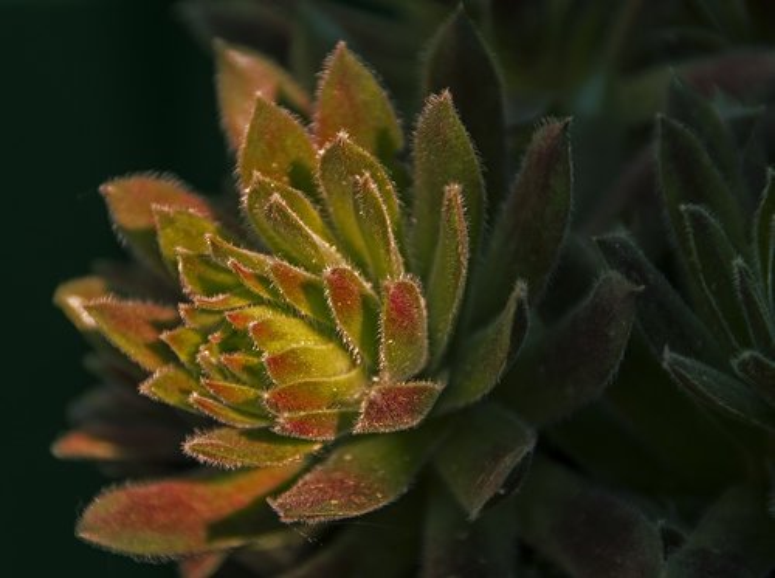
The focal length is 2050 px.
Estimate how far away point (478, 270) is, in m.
0.20
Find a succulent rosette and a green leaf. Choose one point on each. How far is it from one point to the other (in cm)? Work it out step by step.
Succulent rosette: at (343, 340), depth ~ 19.3 cm
Green leaf: at (182, 513), depth ~ 19.9 cm
Offset in the image plane ~ 2.3 cm
Depth offset = 19.9 - 19.3 = 0.6 cm
Straight-line distance = sqrt(offset in the image plane**2 + depth offset**2) = sqrt(2.3**2 + 0.6**2) = 2.4 cm
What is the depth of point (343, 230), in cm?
19.7
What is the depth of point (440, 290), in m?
0.19
